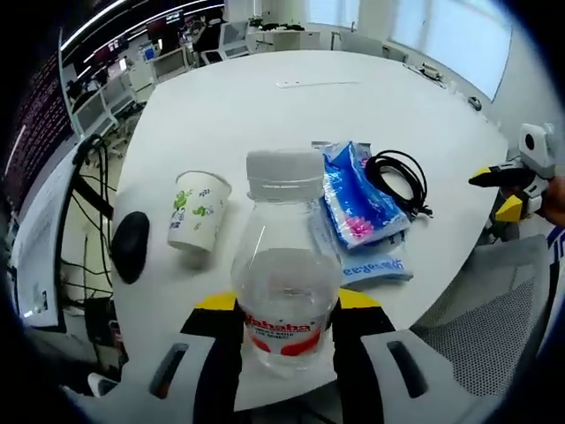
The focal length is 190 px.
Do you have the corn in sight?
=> No.
Locate the white round table and estimate the distance from the camera (centimeters). Don't guess: give "not visible" if it isn't shown.
=> 265,106, 38 centimeters
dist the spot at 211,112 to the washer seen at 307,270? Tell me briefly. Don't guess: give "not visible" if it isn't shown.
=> not visible
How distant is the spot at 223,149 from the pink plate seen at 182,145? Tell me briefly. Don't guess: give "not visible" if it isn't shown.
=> not visible
For this photo, is the spot at 252,300 or the black mouse seen at 130,246 closer to the camera? Tell me briefly. Don't guess: give "not visible" if it isn't shown.
=> Closer: the spot at 252,300
Point to the paler pack. Don't guess: give "not visible" if it isn't shown.
=> 378,264
is there a blue tissue pack here
=> Yes.
